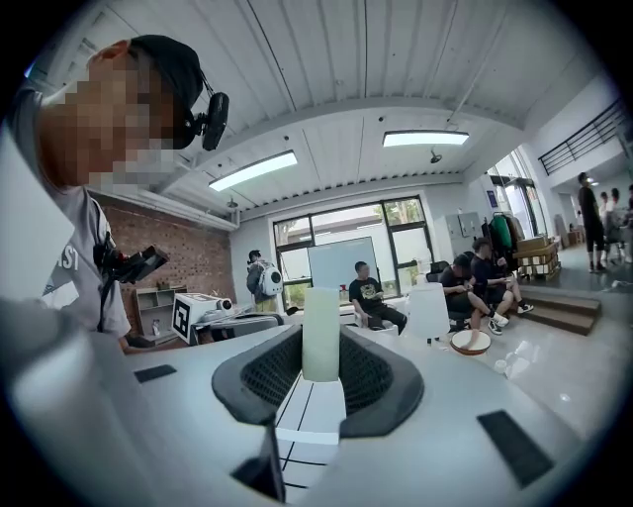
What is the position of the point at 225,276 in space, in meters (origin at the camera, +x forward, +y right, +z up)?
(3.097, -2.125, -0.552)

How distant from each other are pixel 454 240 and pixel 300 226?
10.503 feet

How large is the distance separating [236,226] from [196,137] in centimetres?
217.6

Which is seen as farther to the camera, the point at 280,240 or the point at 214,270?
the point at 280,240

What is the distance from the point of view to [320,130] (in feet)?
4.95

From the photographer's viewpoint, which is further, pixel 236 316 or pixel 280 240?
pixel 280 240

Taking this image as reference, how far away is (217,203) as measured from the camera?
2681 mm

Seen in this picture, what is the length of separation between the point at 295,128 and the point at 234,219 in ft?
8.81

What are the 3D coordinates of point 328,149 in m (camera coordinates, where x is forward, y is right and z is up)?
(1.866, 0.156, 1.461)

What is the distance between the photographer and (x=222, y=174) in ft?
6.30

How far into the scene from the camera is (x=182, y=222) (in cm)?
217.6

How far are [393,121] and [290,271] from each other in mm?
3347

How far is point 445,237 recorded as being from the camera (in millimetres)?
2310

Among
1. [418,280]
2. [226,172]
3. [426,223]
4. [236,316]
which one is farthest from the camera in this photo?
[426,223]

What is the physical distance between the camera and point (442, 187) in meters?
2.69

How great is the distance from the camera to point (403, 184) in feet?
9.02

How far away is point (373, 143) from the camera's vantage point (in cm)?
178.6
